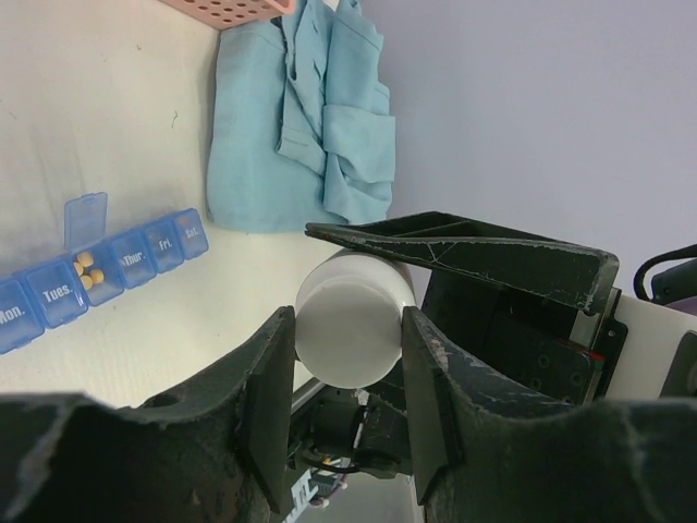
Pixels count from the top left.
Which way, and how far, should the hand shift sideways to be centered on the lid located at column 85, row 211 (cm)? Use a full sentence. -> Compared with the fingertips, the lid located at column 85, row 211 sits off to the side by 16.3 cm left.
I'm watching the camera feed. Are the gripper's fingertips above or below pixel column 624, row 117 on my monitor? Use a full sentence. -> In the image, the gripper's fingertips are below pixel column 624, row 117.
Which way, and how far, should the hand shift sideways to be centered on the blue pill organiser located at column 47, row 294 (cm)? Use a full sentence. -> Compared with the fingertips, the blue pill organiser located at column 47, row 294 sits off to the side by 18.3 cm left.
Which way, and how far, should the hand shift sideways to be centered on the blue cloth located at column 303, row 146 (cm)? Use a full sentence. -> Compared with the fingertips, the blue cloth located at column 303, row 146 sits off to the side by 5.7 cm left.
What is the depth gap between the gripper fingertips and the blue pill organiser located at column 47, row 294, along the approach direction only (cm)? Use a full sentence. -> Only counting the approach direction, the blue pill organiser located at column 47, row 294 is forward of the fingertip plane by 6.8 cm.
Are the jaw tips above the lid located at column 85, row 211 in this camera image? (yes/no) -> No.
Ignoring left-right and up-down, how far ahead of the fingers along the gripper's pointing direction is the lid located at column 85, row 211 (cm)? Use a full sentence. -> The lid located at column 85, row 211 lies ahead of the gripper tips, along the gripper axis, by 11.0 cm.
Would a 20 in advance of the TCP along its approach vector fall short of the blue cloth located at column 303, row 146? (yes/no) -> no
